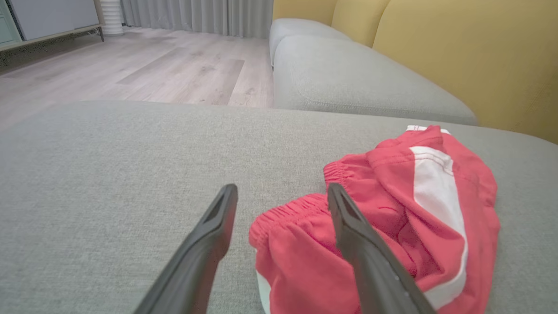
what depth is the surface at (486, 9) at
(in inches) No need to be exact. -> 28 inches or so.
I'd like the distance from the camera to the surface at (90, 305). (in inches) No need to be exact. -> The camera is 5 inches from the surface at (90, 305).
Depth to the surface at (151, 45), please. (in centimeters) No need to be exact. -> Roughly 238 centimeters.
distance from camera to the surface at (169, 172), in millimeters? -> The surface at (169, 172) sits about 236 millimeters away.
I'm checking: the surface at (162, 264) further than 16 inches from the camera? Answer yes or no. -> No
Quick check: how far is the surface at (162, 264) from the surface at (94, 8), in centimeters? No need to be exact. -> About 298 centimeters.
